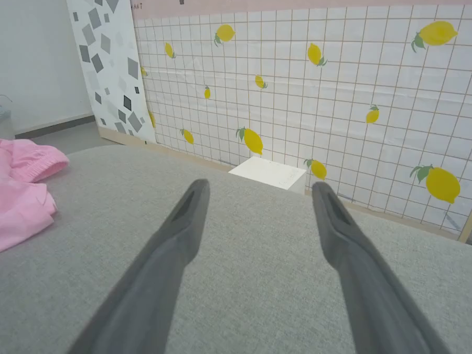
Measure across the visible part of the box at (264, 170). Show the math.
Physical span ~ 23.6 cm
Opposite edges: (240, 164), (306, 182)
Span in pixels = sqrt((306 - 240)**2 + (182 - 164)**2) = 68 px
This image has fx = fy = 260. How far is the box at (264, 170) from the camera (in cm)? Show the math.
Distance from the camera = focal length * physical span / span in pixels = 260 * 23.6 / 68 = 90.2 cm
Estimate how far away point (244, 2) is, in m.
0.77
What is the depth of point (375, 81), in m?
0.66
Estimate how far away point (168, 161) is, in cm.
43.6
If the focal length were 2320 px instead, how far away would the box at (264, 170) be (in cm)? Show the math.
Distance from the camera = focal length * physical span / span in pixels = 2320 * 23.6 / 68 = 805.2 cm
